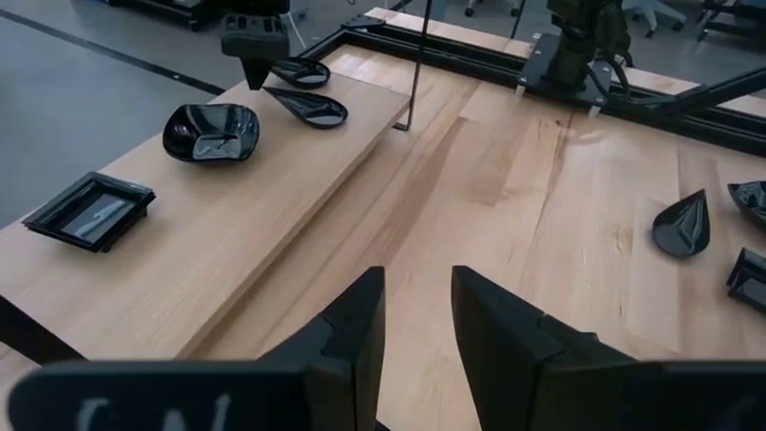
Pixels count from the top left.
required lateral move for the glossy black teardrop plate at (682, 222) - right
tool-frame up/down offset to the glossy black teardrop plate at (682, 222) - down 3.2 inches
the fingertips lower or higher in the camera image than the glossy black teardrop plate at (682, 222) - lower
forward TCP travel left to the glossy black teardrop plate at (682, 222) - 10.6 inches
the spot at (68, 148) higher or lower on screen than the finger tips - higher
